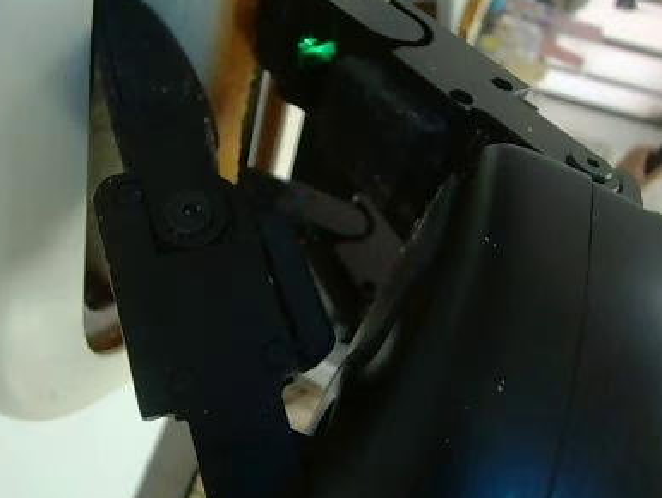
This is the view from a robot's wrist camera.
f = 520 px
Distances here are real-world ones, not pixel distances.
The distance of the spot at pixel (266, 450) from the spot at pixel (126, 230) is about 3.8 centimetres.
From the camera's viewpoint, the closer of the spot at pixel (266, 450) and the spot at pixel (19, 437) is the spot at pixel (266, 450).
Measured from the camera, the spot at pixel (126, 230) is 7.7 centimetres away.
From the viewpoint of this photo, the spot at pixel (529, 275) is 6.4 centimetres away.
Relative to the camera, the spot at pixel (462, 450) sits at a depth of 5.4 centimetres.
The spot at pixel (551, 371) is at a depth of 5.8 centimetres.
